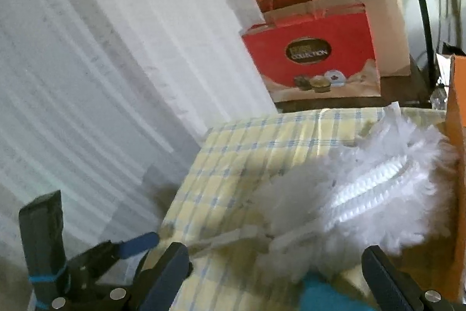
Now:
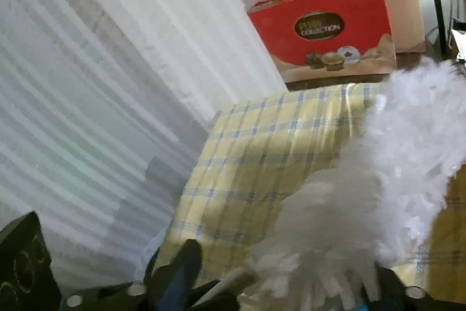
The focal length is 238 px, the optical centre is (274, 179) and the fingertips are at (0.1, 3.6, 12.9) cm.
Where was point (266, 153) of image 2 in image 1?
[246, 167]
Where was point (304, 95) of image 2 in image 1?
[283, 118]
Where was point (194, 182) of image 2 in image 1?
[185, 189]
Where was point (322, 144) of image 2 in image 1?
[293, 162]
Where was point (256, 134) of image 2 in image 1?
[240, 150]
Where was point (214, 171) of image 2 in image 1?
[203, 180]
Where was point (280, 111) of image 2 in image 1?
[262, 131]
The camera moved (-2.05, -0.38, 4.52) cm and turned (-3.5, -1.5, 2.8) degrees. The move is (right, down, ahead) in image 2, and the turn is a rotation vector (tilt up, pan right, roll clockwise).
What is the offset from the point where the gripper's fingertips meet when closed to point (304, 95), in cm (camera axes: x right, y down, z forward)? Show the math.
Same point in image 1: (283, 118)
Lens distortion: small
Corrected for the turn = (283, 118) rotated by (3.5, 1.5, -2.8) degrees = (286, 102)
Disparity in x = 286 - 304 = -18 px
Pixels from centre = 286 - 274 = 12 px
Depth = (focal length * move right - pixels from centre * move ahead) / disparity = (238 * (-2.05) - 12 * 4.52) / (-18) = (-487.9 - 54.24) / (-18) = -542.14 / (-18) = 30.1 cm
Right of the camera ≈ 3.9 cm
Down from the camera ≈ -11.1 cm
From the fingertips = (right, down, depth) - fingertips = (3.9, -11.1, 30.1) - (0.1, 3.6, 12.9) = (3.8, -14.7, 17.2) cm
Would the fingertips close on that exact spot? no
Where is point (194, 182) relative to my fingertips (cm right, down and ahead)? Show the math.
Same point in image 1: (185, 189)
Lens distortion: small
Corrected for the turn = (185, 189) rotated by (3.5, 1.5, -2.8) degrees = (192, 179)
Disparity in y = 179 - 182 = -3 px, too small to triangulate
Estimated depth ≈ 30.4 cm
Right of the camera ≈ -10.7 cm
Down from the camera ≈ 0.4 cm
From the fingertips = (right, down, depth) - fingertips = (-10.7, 0.4, 30.4) - (0.1, 3.6, 12.9) = (-10.8, -3.2, 17.5) cm
Would the fingertips close on that exact spot? no
